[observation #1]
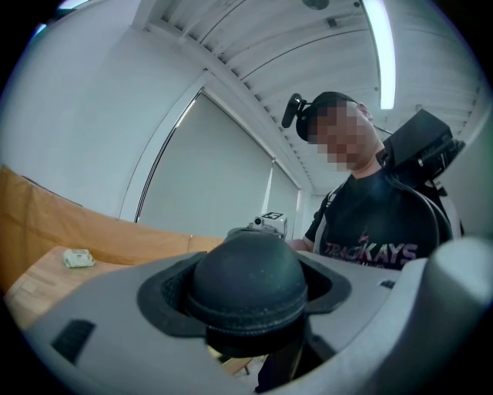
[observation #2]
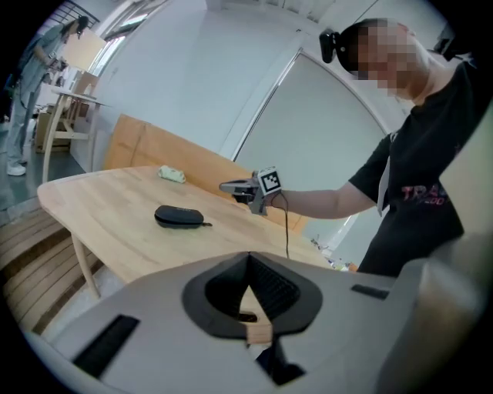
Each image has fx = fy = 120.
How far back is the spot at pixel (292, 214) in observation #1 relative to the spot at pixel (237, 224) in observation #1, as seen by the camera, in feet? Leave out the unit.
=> 5.1
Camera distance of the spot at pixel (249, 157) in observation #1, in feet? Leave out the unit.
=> 5.6
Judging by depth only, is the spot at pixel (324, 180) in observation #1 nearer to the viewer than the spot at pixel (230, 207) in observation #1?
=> no
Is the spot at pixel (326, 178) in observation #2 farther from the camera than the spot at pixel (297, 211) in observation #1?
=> no
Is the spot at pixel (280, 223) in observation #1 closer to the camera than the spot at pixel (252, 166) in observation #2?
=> yes
